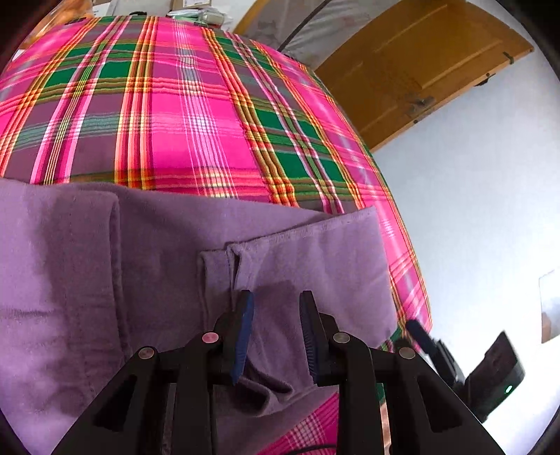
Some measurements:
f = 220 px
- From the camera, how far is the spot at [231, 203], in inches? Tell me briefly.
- Roughly 5.4 in.
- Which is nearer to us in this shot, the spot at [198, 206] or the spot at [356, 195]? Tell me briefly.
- The spot at [198, 206], it seems.
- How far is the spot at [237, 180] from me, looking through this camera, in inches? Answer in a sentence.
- The spot at [237, 180] sits about 6.9 in away.
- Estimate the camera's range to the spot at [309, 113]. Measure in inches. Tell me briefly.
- 12.5 in.
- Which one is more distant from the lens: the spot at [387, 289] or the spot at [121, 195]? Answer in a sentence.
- That's the spot at [387, 289].
